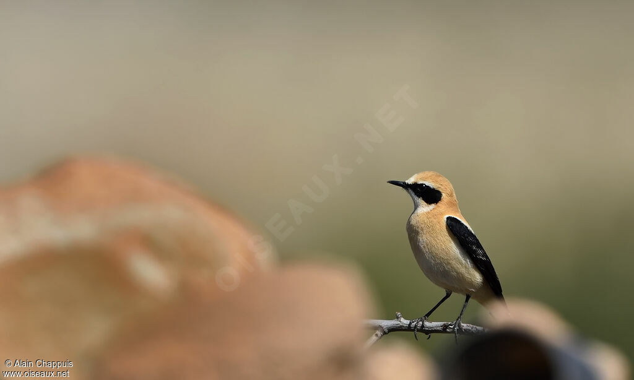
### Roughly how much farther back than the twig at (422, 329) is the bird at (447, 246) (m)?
About 0.19m.

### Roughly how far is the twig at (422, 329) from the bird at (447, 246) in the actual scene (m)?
0.19m or so.

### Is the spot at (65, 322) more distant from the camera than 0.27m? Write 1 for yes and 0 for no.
1

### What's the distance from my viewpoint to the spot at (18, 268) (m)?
It's roughly 0.44m from the lens.

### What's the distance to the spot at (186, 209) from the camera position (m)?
0.45m, roughly.

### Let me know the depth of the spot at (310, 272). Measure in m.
Roughly 0.43m from the viewpoint.

